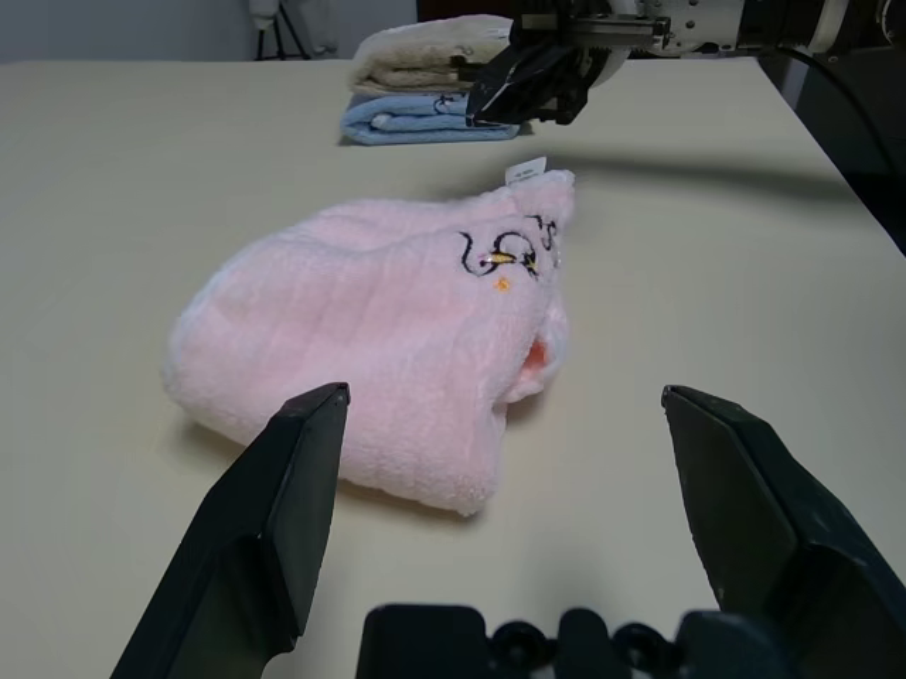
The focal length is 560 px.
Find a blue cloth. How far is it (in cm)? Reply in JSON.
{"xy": [398, 119], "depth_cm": 49.2}
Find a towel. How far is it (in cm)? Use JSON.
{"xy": [426, 304], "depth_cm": 22.3}
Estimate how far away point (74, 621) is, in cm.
16.9
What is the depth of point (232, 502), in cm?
8.0
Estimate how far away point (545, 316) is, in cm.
23.1
